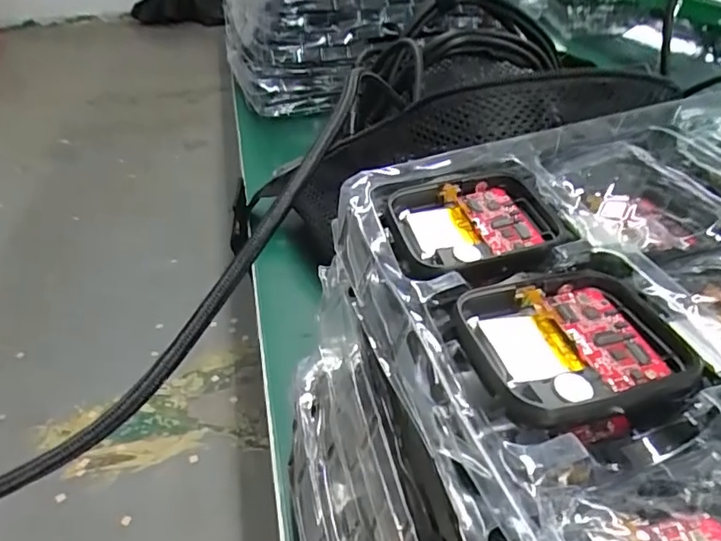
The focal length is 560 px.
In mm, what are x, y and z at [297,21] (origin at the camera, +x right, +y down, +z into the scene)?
(-56, -223, 500)

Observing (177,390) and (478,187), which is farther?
(177,390)

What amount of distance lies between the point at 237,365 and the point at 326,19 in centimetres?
89.1

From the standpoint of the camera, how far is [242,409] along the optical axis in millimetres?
1150

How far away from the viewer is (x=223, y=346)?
130.4 centimetres

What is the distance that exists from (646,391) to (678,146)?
0.391ft

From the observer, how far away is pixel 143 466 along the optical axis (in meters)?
1.065

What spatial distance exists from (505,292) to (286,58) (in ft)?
1.466

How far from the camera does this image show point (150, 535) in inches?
37.64

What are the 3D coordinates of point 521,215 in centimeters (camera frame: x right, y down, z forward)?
(4.6, -1.6, 16.1)

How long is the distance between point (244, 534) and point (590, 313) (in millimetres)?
942

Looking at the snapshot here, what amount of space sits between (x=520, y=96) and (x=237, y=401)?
101.8 centimetres

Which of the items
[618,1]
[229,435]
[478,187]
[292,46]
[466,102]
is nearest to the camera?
[478,187]

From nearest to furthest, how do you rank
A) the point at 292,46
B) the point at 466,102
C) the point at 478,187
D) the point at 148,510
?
the point at 478,187 → the point at 466,102 → the point at 292,46 → the point at 148,510

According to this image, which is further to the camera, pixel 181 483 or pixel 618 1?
pixel 618 1

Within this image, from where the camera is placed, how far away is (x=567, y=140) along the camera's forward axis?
18.6 centimetres

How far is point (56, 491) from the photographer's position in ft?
3.325

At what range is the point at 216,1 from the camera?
253.6cm

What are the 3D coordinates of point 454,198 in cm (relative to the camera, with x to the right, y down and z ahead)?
(2.9, -2.2, 17.0)

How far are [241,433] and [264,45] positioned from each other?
80.2cm

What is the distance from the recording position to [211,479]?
103.9 centimetres

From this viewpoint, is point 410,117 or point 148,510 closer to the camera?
point 410,117

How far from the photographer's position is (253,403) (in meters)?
1.153
